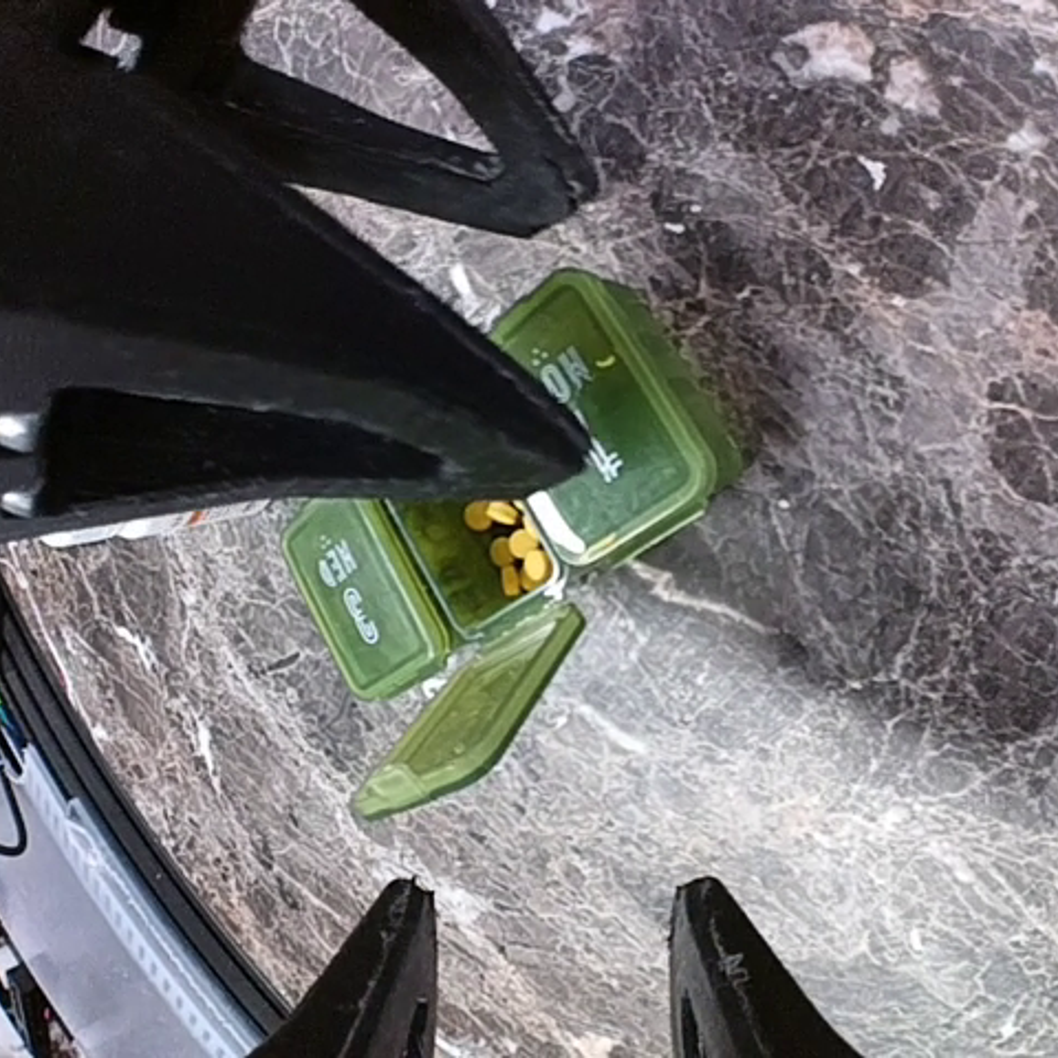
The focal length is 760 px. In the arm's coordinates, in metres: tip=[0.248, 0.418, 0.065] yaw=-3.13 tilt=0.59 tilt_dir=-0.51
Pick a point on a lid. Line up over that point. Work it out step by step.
Lid: pixel (455, 743)
Where the gripper would land: (689, 765)
Offset right in the picture ≈ -0.014 m
Offset up in the picture ≈ 0.023 m
Picture right, in the arm's axes = (cos(yaw), sin(yaw)) = (cos(-3.13), sin(-3.13)) = (-1.000, -0.012)
Picture up, in the arm's axes = (-sin(yaw), cos(yaw)) = (0.012, -1.000)
Move = offset right × picture right + offset up × picture up = -0.014 × (-1.000, -0.012) + 0.023 × (0.012, -1.000) = (0.014, -0.023) m
Target = tip + move = (0.248, 0.418) + (0.014, -0.023) = (0.262, 0.395) m
Distance to move = √(0.014² + (-0.023)²) = 0.027 m
Lined up already (within 0.02 m)? 0.027 ≥ 0.02, so no
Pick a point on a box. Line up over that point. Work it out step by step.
Box: pixel (397, 578)
Where the gripper would land: (689, 765)
Offset right in the picture ≈ -0.047 m
Offset up in the picture ≈ 0.037 m
Picture right, in the arm's axes = (cos(yaw), sin(yaw)) = (cos(-3.13), sin(-3.13)) = (-1.000, -0.012)
Picture up, in the arm's axes = (-sin(yaw), cos(yaw)) = (0.012, -1.000)
Move = offset right × picture right + offset up × picture up = -0.047 × (-1.000, -0.012) + 0.037 × (0.012, -1.000) = (0.047, -0.036) m
Target = tip + move = (0.248, 0.418) + (0.047, -0.036) = (0.295, 0.382) m
Distance to move = √(0.047² + (-0.036)²) = 0.059 m
Lined up already (within 0.02 m)? 0.059 ≥ 0.02, so no
